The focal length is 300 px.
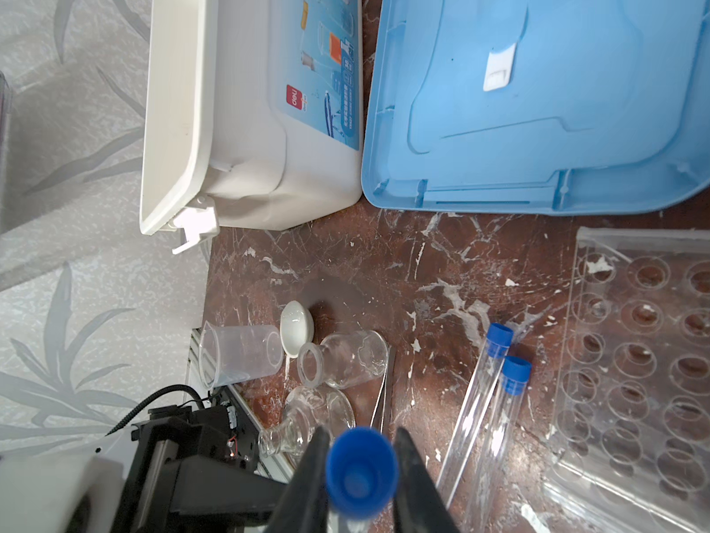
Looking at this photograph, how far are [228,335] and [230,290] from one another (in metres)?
0.232

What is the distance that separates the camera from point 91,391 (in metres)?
0.662

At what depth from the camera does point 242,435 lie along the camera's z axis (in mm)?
498

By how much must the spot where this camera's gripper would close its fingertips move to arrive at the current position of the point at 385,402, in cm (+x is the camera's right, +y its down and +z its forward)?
(3.0, 7.0, 19.0)

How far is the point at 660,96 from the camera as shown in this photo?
15.6 centimetres

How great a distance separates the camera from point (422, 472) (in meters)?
0.073

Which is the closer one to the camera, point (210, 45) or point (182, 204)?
point (210, 45)

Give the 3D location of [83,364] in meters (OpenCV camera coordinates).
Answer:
(-0.582, 0.197, 0.644)

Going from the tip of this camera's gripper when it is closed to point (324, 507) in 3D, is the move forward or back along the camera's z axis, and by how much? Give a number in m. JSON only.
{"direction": "back", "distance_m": 0.021}

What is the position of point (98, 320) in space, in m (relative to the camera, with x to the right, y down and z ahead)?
(-0.549, 0.109, 0.646)

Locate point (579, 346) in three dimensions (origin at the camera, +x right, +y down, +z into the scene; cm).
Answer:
(13.4, 4.5, 17.7)

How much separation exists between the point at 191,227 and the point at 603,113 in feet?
1.049

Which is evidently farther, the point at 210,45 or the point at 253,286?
the point at 253,286

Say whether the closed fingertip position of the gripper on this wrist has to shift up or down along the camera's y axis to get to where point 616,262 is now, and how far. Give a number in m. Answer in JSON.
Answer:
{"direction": "up", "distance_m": 0.053}

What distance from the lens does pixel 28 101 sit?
0.524m

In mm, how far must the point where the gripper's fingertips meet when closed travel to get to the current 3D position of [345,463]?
24

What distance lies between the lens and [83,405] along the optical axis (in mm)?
658

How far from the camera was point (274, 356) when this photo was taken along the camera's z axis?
424 millimetres

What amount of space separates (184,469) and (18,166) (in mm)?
698

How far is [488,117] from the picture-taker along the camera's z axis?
0.223 metres

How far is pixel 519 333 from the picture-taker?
204mm

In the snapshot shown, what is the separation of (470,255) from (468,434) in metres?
0.127

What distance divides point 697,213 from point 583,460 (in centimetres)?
13.7

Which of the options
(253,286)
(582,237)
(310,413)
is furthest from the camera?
(253,286)

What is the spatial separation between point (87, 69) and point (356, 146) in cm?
60.2

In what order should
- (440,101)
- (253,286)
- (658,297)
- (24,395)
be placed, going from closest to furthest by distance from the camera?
(658,297)
(440,101)
(253,286)
(24,395)

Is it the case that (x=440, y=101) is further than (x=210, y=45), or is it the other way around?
(x=440, y=101)
